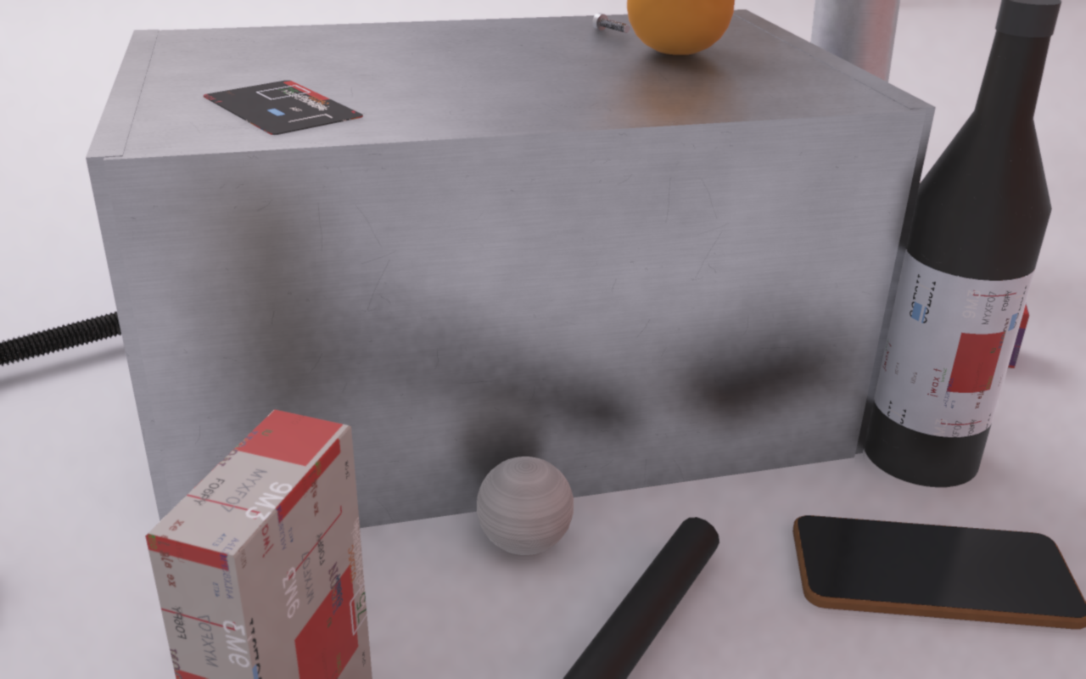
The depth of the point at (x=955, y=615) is 56.8 centimetres.
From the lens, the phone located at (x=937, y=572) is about 59.2 centimetres away.
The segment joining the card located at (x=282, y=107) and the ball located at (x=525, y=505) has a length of 25.5 centimetres.
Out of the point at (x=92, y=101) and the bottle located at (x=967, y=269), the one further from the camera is the point at (x=92, y=101).
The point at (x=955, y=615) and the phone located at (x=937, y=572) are 3.0 centimetres apart.
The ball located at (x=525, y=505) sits 57.7 centimetres from the camera.
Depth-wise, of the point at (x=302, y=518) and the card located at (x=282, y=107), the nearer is the point at (x=302, y=518).
